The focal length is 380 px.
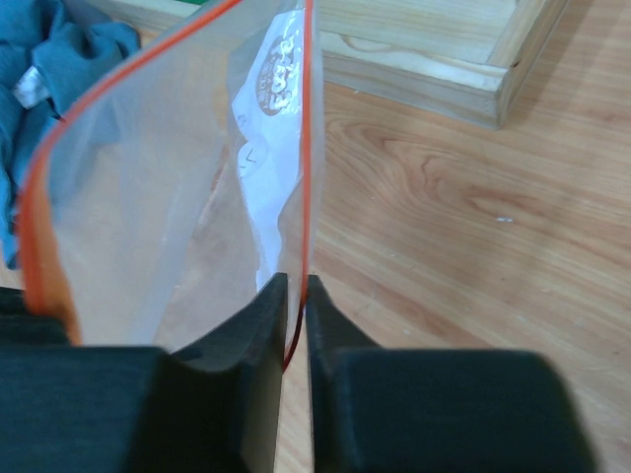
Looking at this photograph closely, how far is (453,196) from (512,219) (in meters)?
0.043

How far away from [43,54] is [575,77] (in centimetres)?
52.3

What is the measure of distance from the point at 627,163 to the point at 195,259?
1.138 feet

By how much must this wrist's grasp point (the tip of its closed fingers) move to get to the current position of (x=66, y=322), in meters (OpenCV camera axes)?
(-0.072, 0.009, -0.028)

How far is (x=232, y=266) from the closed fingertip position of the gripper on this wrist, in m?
0.215

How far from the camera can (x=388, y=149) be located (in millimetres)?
311

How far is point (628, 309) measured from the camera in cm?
22.2

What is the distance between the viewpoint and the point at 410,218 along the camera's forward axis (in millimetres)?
290

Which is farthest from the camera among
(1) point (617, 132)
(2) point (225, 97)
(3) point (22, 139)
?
(3) point (22, 139)

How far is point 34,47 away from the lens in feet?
1.581

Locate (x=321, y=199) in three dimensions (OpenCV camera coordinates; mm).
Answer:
(8, -29, 326)

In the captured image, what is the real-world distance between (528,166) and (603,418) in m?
0.159

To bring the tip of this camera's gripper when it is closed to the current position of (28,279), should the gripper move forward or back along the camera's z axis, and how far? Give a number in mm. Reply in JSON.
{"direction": "back", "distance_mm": 38}

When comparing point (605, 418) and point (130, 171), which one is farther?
point (130, 171)

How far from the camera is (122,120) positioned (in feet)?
1.351

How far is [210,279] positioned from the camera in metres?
0.361

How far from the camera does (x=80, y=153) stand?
1.363 feet

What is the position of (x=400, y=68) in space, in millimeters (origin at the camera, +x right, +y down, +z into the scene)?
(61, -114, 264)

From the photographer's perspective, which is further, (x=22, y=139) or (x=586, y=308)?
(x=22, y=139)

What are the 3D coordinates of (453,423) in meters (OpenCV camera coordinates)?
(0.011, 0.015, 0.030)

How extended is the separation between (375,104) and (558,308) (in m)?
0.206

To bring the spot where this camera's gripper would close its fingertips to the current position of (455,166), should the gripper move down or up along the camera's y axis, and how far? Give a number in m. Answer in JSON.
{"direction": "up", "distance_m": 0.070}

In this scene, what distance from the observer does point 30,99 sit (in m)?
0.469

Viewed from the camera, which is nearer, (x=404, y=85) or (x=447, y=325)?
(x=447, y=325)

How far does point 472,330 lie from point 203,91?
1.129ft

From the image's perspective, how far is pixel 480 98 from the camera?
0.805 feet

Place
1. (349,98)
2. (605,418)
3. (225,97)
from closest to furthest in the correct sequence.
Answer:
(605,418), (349,98), (225,97)
